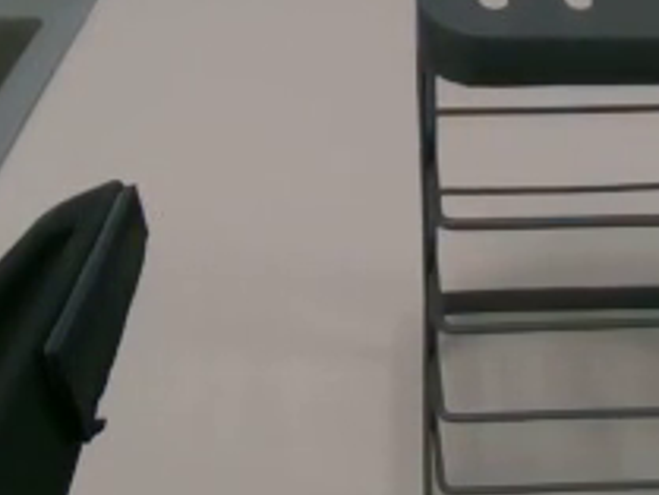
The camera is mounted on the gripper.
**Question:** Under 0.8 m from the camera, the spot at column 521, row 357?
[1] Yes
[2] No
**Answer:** 1

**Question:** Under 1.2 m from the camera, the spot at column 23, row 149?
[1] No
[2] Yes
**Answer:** 2

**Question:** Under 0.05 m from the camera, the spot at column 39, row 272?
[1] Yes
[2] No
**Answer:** 2

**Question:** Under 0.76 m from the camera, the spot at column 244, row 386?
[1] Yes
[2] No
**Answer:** 1

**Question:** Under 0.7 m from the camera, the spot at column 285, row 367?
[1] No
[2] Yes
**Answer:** 2

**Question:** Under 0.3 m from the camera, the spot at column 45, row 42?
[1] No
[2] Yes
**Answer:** 1

